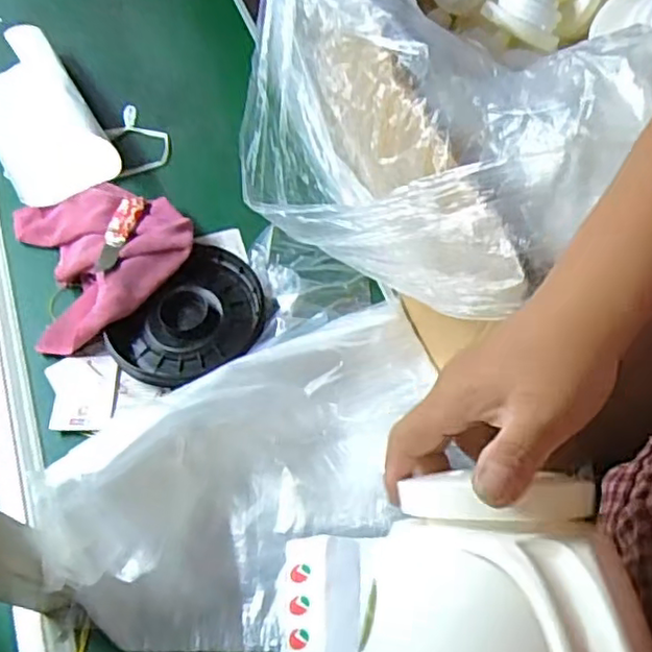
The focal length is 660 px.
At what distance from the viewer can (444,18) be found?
77.3 cm

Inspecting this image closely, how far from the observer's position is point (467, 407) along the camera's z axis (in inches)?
12.22

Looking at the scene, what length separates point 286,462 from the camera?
527 mm

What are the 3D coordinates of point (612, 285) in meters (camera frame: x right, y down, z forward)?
(0.128, -0.018, 0.300)

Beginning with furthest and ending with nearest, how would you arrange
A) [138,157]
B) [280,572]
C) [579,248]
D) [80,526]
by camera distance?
[138,157], [280,572], [80,526], [579,248]

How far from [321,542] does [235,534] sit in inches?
2.74

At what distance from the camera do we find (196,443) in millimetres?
511

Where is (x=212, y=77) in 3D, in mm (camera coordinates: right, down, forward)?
(-132, -287, 773)

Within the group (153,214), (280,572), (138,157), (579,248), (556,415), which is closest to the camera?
(556,415)

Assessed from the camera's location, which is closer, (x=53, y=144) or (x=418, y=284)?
(x=418, y=284)

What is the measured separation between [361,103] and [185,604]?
427mm

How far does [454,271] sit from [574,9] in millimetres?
428

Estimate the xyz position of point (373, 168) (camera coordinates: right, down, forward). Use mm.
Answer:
(40, -132, 561)

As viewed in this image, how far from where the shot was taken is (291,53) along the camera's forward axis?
700mm

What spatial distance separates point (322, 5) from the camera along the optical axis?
64.3 centimetres

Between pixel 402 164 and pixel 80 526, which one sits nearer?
pixel 80 526

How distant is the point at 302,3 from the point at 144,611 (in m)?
0.59

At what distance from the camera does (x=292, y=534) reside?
0.51 metres

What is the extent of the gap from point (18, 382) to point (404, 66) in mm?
421

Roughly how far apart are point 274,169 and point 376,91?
141mm

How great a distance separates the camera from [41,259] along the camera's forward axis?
65.4 centimetres

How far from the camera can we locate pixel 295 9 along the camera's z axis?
701 mm

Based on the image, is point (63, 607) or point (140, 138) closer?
point (63, 607)
